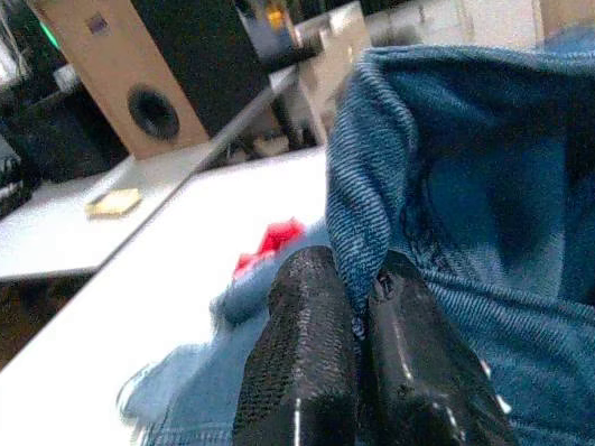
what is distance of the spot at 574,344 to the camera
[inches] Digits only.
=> 3.5
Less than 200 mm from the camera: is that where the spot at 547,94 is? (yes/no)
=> Yes
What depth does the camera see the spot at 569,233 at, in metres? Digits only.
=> 0.116
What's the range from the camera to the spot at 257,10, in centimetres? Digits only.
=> 111.4
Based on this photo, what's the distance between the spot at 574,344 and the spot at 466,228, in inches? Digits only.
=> 1.5
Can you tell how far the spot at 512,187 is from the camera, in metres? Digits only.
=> 0.112
